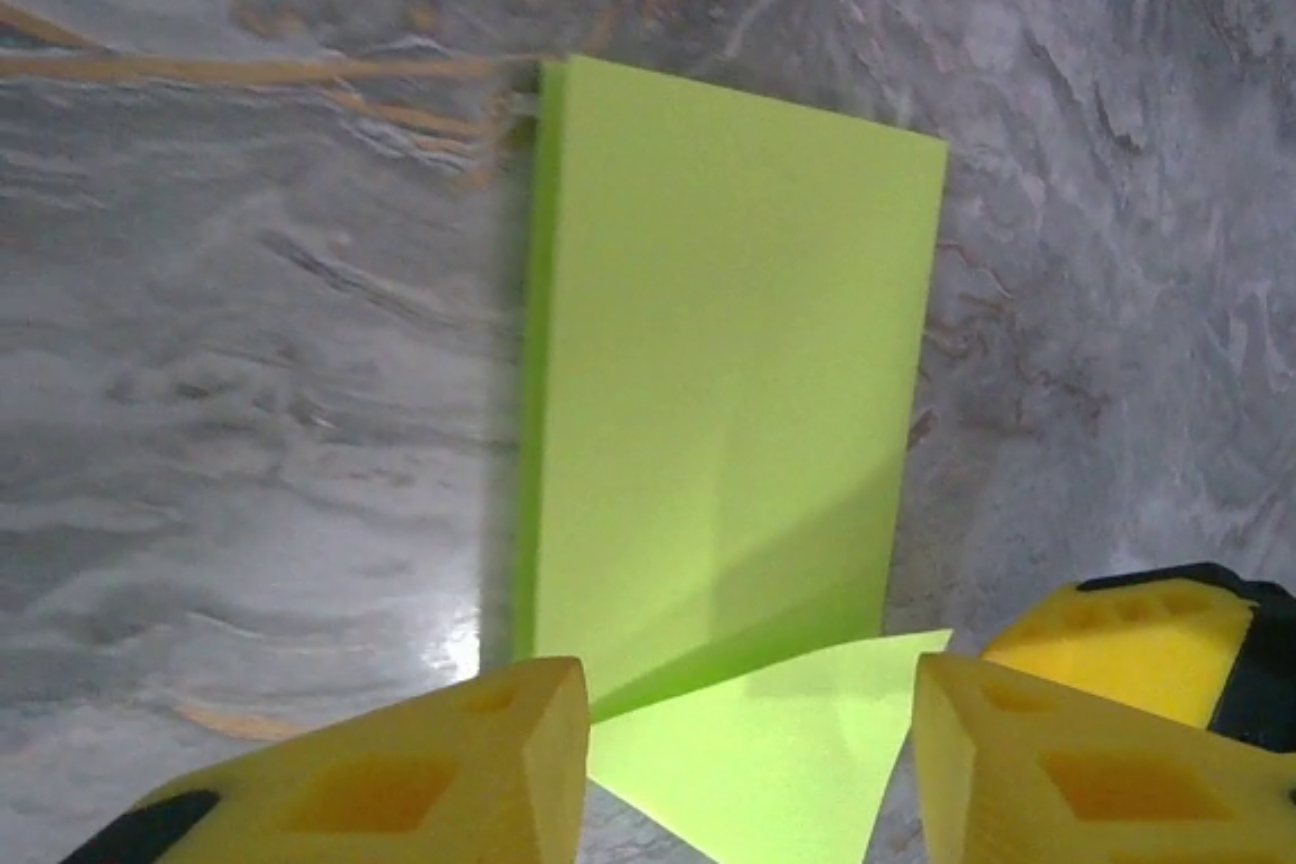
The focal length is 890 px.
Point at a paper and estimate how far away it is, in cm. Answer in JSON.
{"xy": [731, 256], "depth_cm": 14.7}
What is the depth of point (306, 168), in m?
0.102
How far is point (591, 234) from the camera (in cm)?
12.7
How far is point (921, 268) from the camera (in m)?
0.187
